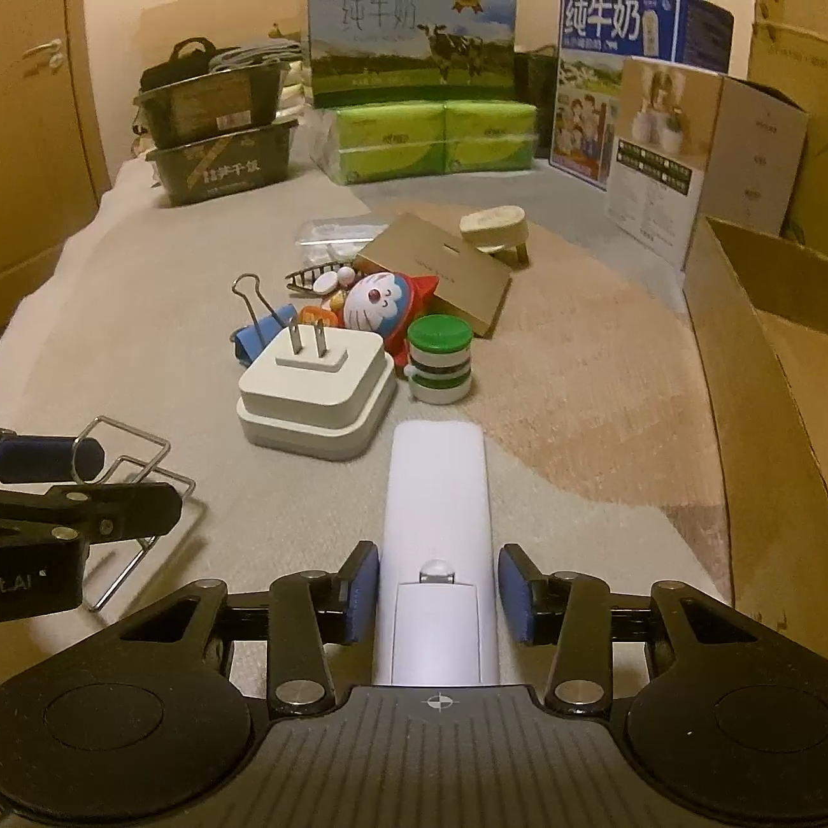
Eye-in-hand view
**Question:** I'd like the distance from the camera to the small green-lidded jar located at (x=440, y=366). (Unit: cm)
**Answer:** about 21.1 centimeters

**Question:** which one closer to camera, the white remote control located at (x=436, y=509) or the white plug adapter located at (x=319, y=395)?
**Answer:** the white remote control

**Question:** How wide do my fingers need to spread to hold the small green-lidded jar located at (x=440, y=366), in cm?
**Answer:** about 2.8 centimeters

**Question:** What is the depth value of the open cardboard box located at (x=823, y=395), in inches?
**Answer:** about 9.3 inches

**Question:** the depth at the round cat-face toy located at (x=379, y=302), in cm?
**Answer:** about 22.1 centimeters

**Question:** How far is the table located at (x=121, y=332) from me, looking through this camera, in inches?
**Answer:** about 11.0 inches

